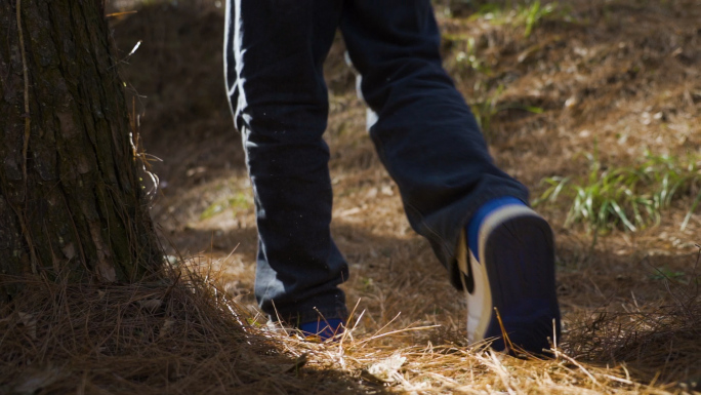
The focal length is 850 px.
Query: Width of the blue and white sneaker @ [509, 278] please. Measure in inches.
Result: ~5 inches
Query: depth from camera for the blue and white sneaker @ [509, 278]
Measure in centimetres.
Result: ~118 centimetres
